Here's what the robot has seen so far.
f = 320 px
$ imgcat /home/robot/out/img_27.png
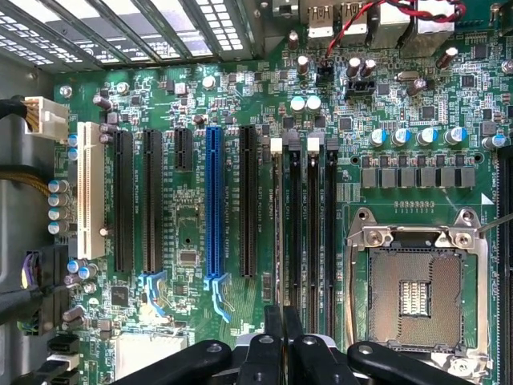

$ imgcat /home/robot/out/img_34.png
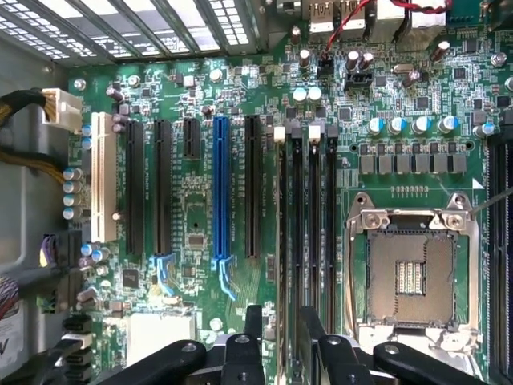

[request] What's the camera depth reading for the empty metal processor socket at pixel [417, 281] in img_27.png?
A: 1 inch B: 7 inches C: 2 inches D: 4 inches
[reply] B: 7 inches
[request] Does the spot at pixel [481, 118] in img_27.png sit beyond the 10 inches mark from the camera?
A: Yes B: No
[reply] B: No
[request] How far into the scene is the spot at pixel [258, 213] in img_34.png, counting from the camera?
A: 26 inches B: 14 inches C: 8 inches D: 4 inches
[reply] C: 8 inches
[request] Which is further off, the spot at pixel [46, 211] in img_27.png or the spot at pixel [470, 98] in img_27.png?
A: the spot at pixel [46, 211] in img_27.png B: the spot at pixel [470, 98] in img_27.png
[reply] A: the spot at pixel [46, 211] in img_27.png
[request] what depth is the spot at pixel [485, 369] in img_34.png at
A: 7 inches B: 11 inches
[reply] A: 7 inches
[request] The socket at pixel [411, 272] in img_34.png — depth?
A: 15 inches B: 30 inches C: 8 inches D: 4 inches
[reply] C: 8 inches
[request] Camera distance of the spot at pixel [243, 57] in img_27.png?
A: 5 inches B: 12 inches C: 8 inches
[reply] C: 8 inches
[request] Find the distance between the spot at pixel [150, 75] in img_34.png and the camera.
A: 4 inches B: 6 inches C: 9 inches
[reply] C: 9 inches
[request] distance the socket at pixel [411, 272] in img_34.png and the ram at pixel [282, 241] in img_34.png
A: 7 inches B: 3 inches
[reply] B: 3 inches
